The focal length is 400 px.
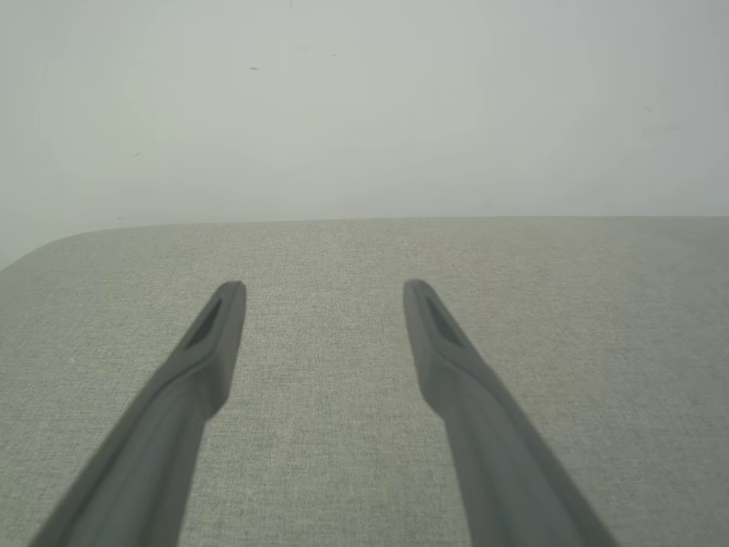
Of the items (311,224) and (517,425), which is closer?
(517,425)

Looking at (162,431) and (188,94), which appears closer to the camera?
(162,431)

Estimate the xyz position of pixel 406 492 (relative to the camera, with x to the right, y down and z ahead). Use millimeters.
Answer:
(21, 109, 202)

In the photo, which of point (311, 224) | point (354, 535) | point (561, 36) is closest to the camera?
point (354, 535)

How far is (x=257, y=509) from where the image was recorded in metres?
0.194

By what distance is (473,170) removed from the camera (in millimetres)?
662

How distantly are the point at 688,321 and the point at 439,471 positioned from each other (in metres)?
0.231

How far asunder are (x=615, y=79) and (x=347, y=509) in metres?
0.686

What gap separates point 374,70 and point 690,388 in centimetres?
52.3

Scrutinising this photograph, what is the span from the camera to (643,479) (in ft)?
0.684

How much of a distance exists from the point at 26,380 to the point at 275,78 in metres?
0.492

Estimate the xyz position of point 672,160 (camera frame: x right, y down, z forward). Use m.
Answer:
(0.505, -0.186, 0.667)

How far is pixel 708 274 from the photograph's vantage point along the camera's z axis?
359mm

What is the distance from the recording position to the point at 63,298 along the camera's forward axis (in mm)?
344

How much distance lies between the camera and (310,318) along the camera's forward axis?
0.309 m

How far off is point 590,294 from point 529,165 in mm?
392

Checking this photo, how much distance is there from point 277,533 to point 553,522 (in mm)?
171

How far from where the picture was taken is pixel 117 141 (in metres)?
0.612

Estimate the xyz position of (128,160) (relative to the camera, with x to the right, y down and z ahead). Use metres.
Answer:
(-0.391, -0.188, 0.630)

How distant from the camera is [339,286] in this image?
13.63 inches

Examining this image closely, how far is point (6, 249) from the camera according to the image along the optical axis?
0.710 m

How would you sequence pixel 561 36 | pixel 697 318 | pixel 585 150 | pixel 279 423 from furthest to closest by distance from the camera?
pixel 585 150
pixel 561 36
pixel 697 318
pixel 279 423

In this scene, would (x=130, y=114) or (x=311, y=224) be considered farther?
(x=130, y=114)
